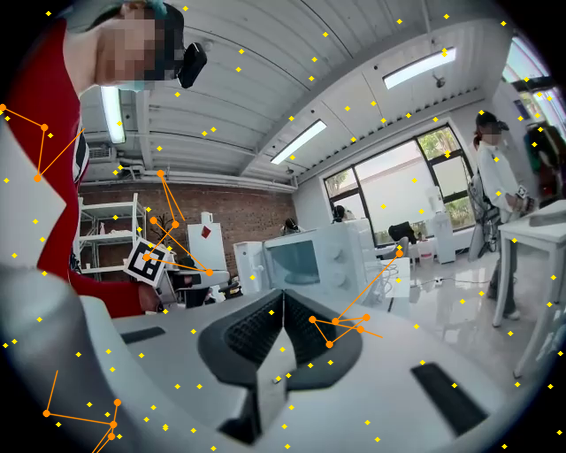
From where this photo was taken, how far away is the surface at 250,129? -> 6.2 feet.
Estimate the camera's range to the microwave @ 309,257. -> 1.5 feet.
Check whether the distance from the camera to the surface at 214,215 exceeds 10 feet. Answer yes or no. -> No.
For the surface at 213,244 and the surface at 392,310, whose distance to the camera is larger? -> The surface at 213,244.
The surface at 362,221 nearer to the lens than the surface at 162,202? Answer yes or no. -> Yes.
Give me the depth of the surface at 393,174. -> 7.9 feet.
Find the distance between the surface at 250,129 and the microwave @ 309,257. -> 7.5 feet.
